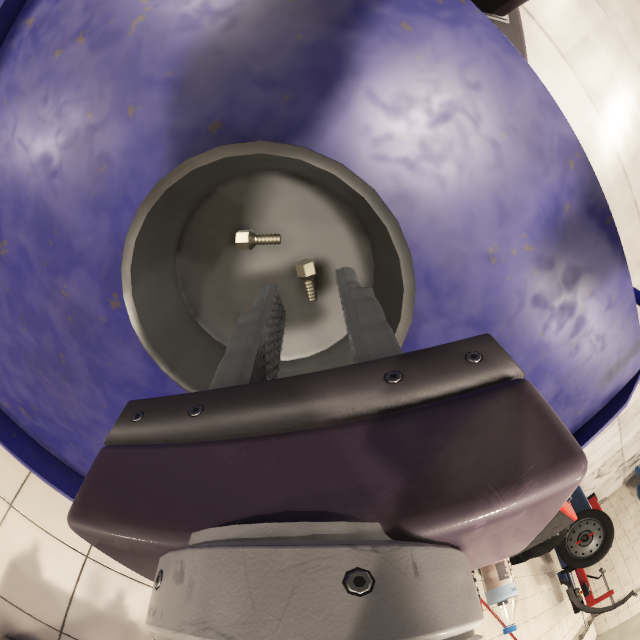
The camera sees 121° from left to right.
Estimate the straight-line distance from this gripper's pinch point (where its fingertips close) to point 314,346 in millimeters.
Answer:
81

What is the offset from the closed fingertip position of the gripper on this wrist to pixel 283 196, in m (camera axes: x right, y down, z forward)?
(-0.019, -0.070, 0.013)

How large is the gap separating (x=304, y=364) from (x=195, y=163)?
0.18m

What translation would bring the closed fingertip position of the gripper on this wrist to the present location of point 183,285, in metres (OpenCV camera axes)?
(-0.105, -0.012, 0.045)

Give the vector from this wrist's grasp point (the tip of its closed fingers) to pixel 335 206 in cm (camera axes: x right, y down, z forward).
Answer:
(1.7, -6.3, 1.7)

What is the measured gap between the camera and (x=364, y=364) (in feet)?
0.25

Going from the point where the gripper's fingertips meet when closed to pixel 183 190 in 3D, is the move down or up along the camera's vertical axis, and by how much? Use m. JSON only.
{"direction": "up", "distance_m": 0.063}

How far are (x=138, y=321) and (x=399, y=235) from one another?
0.583 ft

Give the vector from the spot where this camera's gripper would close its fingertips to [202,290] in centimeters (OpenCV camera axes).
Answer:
(-8.9, -0.8, 4.8)

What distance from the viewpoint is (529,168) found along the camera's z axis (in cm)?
18.0

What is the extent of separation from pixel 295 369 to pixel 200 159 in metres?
0.18

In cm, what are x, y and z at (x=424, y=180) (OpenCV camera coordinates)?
(7.4, -9.9, 19.2)

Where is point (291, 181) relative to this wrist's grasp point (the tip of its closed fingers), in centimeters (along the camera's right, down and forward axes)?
(-1.3, -7.9, 0.8)

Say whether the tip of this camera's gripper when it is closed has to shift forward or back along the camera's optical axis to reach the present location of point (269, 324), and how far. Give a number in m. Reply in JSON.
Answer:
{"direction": "back", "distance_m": 0.042}

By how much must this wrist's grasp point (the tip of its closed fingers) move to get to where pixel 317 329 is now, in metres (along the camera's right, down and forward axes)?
(0.004, 0.024, 0.064)

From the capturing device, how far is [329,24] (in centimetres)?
13.7

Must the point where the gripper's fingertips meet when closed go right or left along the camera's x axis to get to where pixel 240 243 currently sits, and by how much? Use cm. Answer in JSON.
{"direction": "left", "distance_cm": 4.8}

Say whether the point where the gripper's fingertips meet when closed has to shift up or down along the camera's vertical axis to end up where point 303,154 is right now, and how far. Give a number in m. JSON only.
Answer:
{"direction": "up", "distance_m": 0.067}

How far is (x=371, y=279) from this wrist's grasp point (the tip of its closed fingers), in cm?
6.3

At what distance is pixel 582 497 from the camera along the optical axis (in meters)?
1.95
